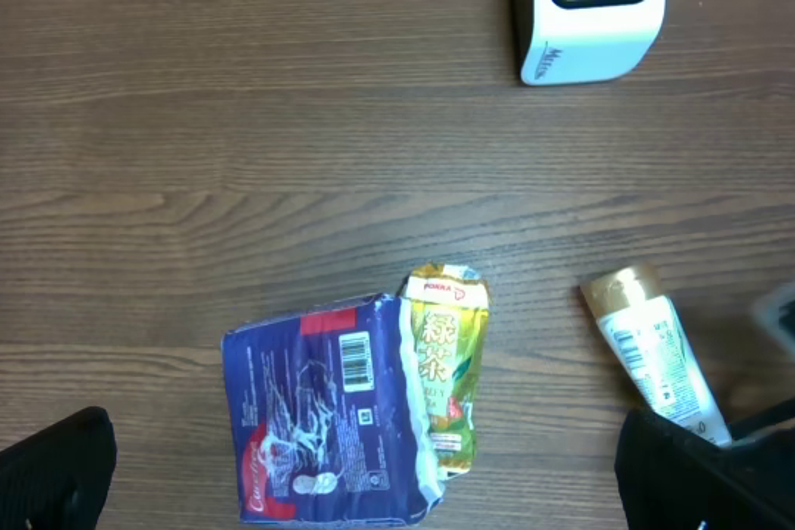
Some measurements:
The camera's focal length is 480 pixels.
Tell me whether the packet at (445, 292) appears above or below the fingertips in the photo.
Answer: above
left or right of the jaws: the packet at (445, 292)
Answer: right
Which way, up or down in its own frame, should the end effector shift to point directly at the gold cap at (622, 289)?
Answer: down
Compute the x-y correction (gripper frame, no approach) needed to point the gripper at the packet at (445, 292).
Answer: right 6.0cm / down 8.7cm
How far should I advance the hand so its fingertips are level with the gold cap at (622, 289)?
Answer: 20.8cm
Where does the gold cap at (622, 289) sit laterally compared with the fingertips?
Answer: right 17.7cm
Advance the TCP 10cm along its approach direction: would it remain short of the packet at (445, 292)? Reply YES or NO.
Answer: YES
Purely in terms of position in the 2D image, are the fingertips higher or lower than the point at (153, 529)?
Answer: higher
